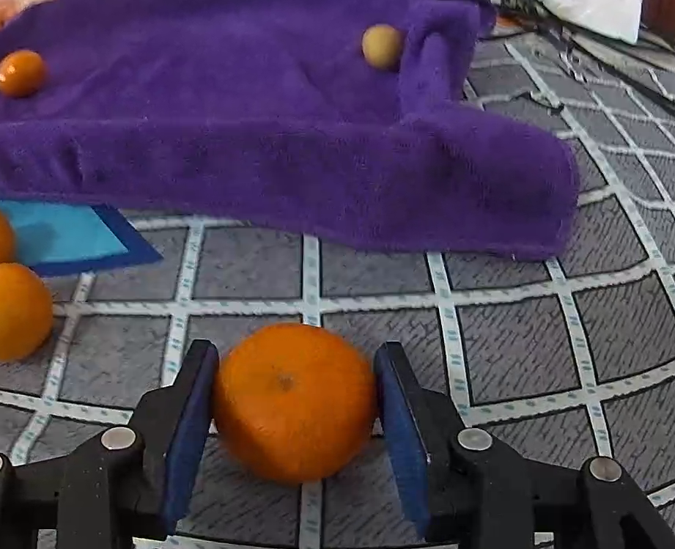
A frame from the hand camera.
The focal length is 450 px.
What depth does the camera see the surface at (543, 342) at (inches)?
Roughly 5.2 inches.
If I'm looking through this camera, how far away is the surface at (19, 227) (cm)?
Roughly 16.5 centimeters.
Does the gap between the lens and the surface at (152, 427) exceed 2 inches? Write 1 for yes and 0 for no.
1
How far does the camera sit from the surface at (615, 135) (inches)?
The depth is 7.7 inches.
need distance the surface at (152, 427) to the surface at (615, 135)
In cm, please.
That's roughly 23.7 centimeters.
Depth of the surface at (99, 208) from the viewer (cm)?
17.1 centimeters from the camera.
